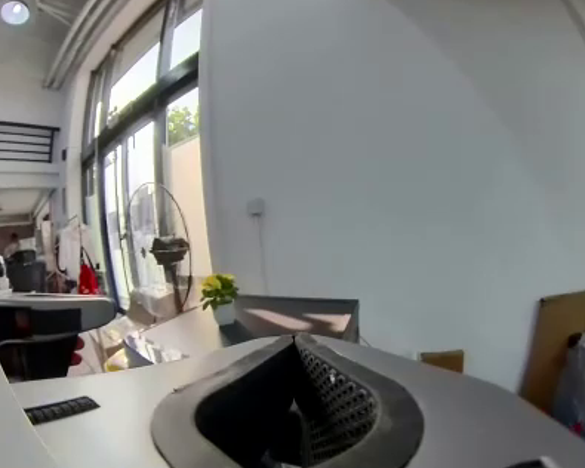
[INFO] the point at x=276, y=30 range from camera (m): 1.019
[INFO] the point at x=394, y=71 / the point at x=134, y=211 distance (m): 2.836
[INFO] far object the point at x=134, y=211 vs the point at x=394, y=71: point at x=134, y=211
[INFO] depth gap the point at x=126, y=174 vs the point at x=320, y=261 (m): 1.397
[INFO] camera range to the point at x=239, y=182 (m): 1.226
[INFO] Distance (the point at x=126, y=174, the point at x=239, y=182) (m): 2.277
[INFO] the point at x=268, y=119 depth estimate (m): 1.104
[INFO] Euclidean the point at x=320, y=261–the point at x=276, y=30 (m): 1.334
